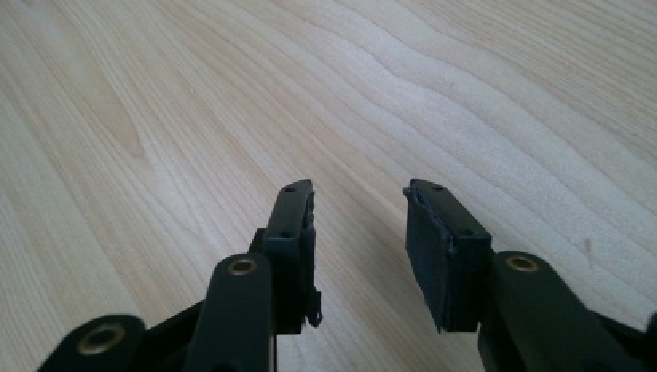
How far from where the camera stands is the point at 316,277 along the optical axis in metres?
0.132

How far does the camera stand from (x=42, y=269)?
158mm

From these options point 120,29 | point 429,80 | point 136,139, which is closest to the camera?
point 429,80

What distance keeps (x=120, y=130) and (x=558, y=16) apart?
0.667ft

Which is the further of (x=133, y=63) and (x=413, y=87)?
(x=133, y=63)

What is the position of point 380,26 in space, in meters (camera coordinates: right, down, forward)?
(0.023, -0.072, 0.155)

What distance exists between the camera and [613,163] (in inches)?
4.77

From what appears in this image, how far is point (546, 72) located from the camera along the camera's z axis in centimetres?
13.4

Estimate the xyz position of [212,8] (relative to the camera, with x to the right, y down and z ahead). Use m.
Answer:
(-0.060, -0.092, 0.179)

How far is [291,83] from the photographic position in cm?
15.7

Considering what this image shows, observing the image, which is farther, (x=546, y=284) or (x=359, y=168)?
(x=359, y=168)

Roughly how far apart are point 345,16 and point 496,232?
115 millimetres

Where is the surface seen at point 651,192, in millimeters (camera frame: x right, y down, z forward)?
(110, 2, 116)

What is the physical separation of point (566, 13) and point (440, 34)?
50 mm

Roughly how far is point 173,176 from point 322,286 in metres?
0.084

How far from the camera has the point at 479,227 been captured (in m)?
0.071

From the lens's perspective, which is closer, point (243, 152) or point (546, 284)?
point (546, 284)

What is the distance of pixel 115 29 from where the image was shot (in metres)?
0.190

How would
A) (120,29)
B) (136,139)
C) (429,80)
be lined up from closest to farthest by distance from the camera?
(429,80) → (136,139) → (120,29)

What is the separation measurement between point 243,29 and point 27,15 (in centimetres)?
14.6

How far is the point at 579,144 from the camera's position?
12.5 centimetres

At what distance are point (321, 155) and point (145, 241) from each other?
0.085m

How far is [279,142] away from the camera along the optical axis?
15.0cm
